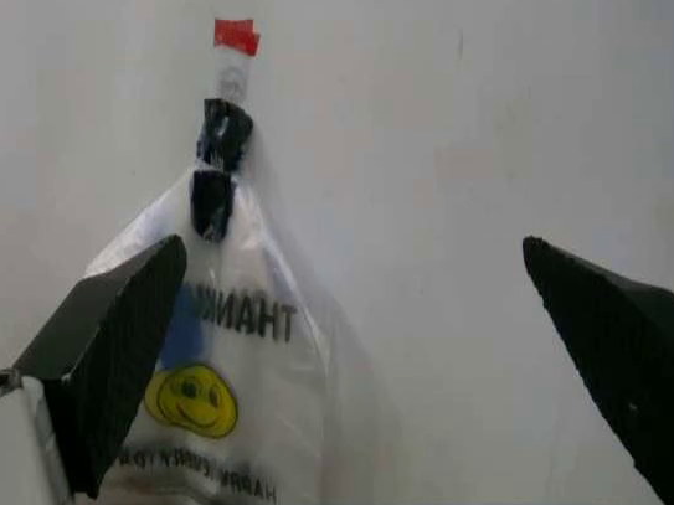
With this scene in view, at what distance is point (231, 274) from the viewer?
0.457 metres

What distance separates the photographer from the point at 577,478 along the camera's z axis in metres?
0.422

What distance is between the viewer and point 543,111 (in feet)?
1.404

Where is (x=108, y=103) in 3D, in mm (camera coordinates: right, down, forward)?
(-303, -148, 509)

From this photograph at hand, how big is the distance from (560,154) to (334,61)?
0.252 m

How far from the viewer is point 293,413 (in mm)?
423

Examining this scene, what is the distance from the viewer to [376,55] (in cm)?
45.5

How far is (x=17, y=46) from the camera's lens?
0.532 m

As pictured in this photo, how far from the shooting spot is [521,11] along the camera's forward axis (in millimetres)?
431

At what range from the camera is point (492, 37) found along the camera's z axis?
1.428 feet

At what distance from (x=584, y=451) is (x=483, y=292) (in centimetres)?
15.2

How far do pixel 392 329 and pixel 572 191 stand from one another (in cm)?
21.2

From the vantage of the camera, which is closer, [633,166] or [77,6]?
[633,166]

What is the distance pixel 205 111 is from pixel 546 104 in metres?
0.373

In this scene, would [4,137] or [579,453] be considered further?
[4,137]

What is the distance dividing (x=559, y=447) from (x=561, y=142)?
0.234m

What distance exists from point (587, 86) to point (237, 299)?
0.405 m

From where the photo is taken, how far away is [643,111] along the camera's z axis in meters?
0.414

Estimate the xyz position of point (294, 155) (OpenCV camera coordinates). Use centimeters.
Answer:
(-5.0, -8.5, 46.9)

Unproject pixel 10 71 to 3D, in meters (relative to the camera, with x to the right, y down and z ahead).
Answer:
(-0.464, -0.193, 0.534)
